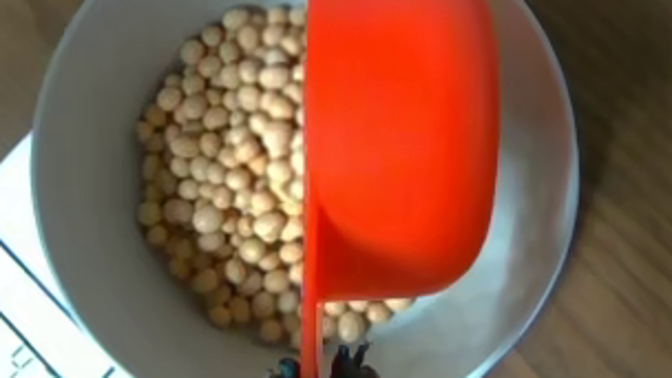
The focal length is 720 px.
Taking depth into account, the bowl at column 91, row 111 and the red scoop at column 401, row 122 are 10cm apart.
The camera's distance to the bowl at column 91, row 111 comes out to 17cm.
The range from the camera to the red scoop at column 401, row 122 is 10cm.
